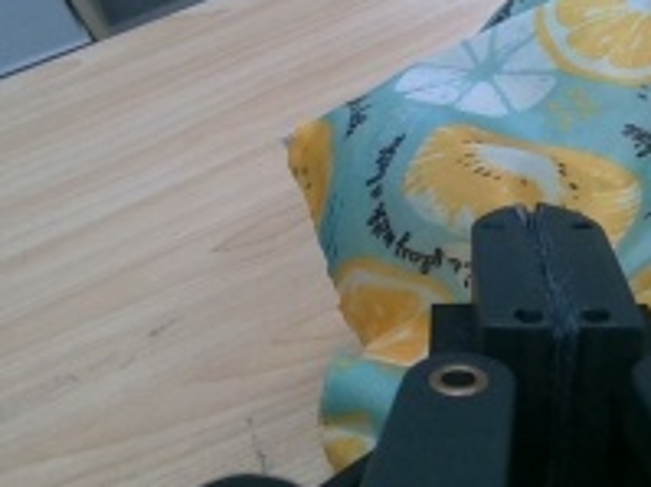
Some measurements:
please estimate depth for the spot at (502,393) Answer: Approximately 0.068 metres
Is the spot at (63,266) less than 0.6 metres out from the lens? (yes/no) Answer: Yes
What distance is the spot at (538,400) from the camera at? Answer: Approximately 0.078 metres
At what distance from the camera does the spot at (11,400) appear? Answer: Approximately 0.291 metres
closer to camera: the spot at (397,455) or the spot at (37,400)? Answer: The spot at (397,455)
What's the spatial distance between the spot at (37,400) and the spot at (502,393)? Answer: Approximately 0.255 metres
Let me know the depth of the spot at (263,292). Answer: Approximately 0.292 metres
